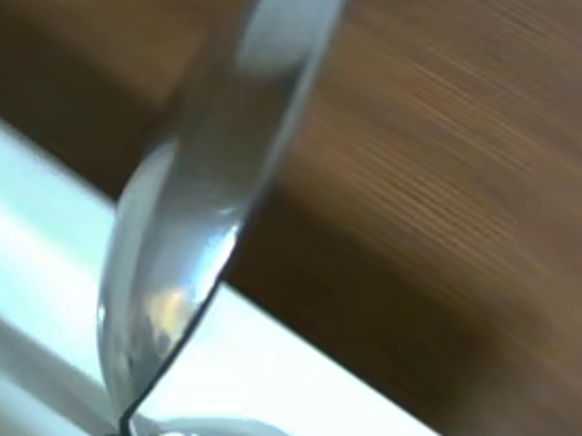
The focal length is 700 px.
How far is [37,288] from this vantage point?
0.236 m

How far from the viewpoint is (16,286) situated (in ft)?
0.773

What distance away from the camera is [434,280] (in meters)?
0.235

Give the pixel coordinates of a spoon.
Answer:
(217, 185)

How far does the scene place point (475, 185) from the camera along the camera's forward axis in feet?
0.785

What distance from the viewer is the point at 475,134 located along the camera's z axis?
24.1 centimetres

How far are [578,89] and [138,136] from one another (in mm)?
142

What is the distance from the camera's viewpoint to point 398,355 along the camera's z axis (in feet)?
0.762

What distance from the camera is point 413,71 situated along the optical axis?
0.244 meters

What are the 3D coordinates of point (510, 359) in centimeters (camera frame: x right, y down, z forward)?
(6.5, 4.3, 23.2)

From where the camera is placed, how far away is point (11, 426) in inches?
9.01

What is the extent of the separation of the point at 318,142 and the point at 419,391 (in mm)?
86

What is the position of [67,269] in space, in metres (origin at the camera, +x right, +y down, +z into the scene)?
(-0.079, 0.018, 0.237)

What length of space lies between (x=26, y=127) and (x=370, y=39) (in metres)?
0.125

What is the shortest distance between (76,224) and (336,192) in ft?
0.293
